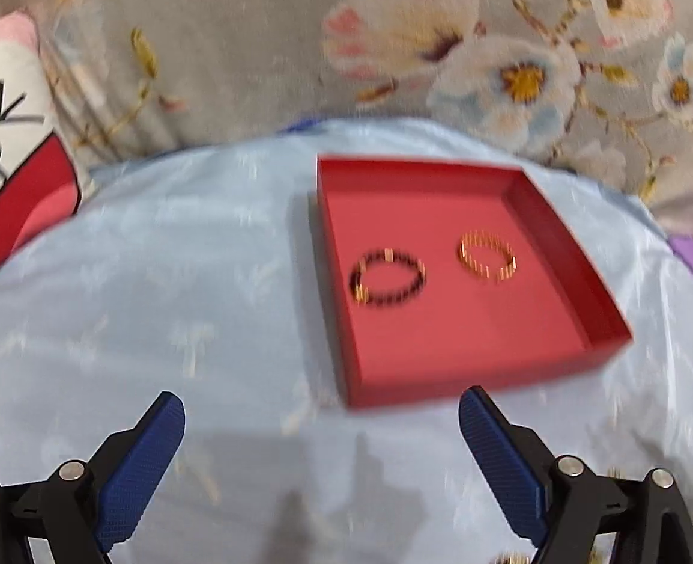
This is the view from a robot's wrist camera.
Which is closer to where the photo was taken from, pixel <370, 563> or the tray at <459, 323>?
pixel <370, 563>
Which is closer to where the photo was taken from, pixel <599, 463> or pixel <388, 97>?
pixel <599, 463>
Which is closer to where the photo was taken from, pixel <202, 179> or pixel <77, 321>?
pixel <77, 321>
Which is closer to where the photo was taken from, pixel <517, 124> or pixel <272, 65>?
pixel <272, 65>
